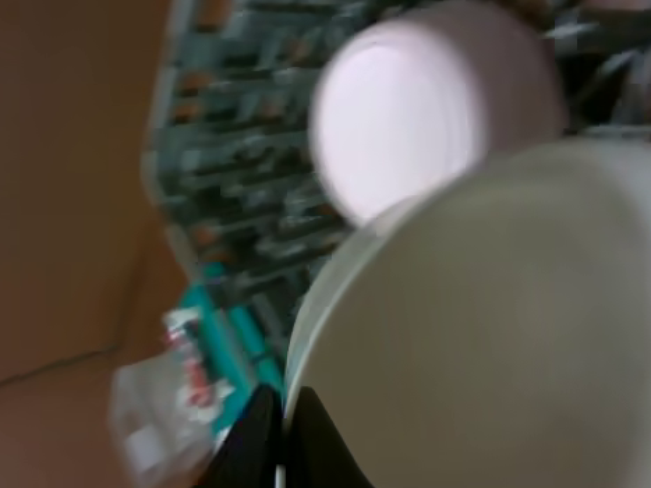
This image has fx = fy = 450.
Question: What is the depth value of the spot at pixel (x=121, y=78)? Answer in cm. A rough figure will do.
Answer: Depth: 47 centimeters.

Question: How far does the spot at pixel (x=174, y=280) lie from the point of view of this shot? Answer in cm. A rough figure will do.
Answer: The depth is 72 centimeters.

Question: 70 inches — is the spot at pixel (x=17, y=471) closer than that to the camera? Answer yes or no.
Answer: yes

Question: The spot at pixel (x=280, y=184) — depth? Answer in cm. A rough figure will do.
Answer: Roughly 39 centimeters.

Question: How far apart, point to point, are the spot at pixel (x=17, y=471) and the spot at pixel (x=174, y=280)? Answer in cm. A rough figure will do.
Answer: My estimate is 75 centimeters.

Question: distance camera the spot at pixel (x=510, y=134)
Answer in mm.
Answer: Around 180 millimeters.

